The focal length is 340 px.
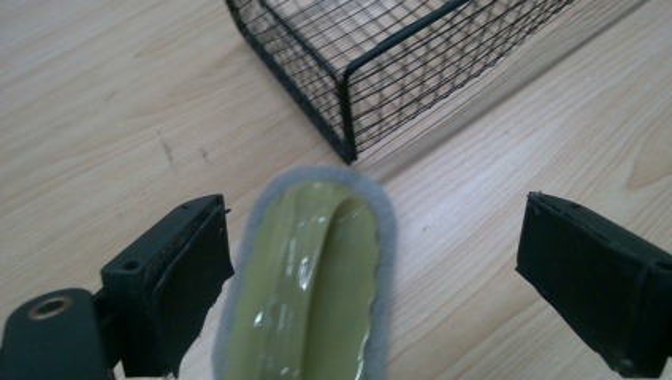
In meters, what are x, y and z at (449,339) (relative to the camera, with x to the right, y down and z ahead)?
(0.055, 0.073, 0.165)

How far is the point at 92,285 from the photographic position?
0.648 ft

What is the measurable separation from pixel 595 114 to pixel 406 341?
0.173 metres

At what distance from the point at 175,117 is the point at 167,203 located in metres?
0.066

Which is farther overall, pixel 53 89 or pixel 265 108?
pixel 53 89

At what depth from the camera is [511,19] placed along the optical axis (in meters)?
0.242

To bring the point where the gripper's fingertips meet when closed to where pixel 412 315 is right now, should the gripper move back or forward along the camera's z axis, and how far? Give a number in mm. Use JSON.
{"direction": "forward", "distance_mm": 59}

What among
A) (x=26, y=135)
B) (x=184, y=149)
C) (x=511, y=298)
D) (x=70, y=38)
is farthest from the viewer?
(x=70, y=38)

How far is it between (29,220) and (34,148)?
5.9 cm

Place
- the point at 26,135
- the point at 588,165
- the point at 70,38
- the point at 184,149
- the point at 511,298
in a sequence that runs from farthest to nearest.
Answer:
the point at 70,38 > the point at 26,135 > the point at 184,149 > the point at 588,165 > the point at 511,298

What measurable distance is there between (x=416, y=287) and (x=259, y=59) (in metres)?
0.193

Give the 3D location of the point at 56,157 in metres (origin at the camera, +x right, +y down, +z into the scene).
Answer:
(-0.195, -0.022, 0.239)

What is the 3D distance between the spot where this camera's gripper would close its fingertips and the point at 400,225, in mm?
84

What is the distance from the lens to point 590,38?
225 millimetres

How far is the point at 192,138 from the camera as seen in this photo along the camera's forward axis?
0.233 m

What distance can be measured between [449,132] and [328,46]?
10.9 centimetres

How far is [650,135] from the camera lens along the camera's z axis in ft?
0.637

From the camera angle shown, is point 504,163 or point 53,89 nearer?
point 504,163

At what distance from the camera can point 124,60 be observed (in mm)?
272

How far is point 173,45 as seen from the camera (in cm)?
27.2

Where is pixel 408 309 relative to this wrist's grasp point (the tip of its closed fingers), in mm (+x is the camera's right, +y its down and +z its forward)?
(27, 54, 61)

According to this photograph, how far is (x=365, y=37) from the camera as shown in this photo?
0.250 metres

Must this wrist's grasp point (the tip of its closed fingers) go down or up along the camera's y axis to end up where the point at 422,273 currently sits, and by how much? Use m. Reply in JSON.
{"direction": "down", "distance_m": 0.037}

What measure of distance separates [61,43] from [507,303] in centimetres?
38.6

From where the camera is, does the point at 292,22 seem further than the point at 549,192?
Yes

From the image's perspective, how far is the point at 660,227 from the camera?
173 millimetres

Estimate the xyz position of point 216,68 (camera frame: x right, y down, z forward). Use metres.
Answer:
(-0.088, -0.090, 0.256)
